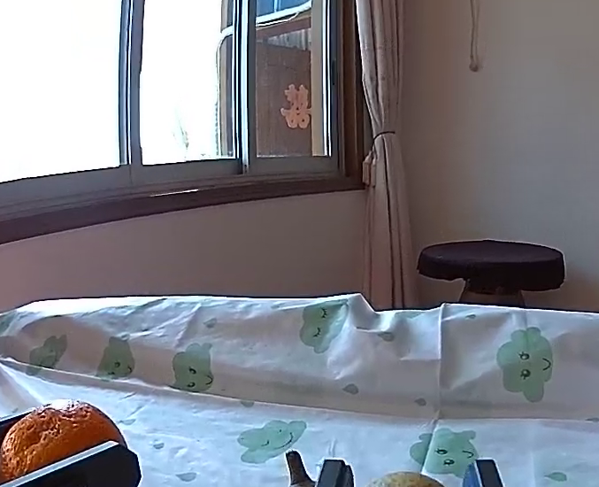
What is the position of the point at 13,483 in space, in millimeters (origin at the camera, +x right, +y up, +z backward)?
(-79, -58, -119)

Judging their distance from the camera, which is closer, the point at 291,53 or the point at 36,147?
the point at 36,147

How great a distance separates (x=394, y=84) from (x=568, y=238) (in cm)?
107.0

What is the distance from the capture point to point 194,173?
1.87 metres

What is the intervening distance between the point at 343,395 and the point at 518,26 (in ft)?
7.91

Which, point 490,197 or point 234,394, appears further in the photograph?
point 490,197

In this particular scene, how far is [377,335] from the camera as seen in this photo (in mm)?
439

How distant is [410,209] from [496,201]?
0.45m

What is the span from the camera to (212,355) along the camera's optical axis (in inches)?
18.71

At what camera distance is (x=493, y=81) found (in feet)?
7.87

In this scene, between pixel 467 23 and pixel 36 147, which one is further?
pixel 467 23

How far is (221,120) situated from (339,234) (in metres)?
0.74

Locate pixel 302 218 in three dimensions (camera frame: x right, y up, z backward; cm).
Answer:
(0.9, 10.2, -221.3)

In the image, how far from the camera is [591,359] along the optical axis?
0.37 m

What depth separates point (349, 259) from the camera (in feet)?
8.09

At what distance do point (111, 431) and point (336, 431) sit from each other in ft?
0.81

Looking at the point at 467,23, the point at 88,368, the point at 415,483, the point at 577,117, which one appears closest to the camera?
the point at 415,483

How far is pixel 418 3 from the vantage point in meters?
2.58

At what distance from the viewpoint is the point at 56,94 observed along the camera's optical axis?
146.8 centimetres

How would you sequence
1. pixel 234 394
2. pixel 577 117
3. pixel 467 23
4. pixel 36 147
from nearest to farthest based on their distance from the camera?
pixel 234 394, pixel 36 147, pixel 577 117, pixel 467 23

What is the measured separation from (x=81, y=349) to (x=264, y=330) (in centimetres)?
20.8

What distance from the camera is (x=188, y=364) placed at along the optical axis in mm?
479

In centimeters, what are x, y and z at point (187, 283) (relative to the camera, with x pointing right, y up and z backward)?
(-37.2, -12.4, -176.7)
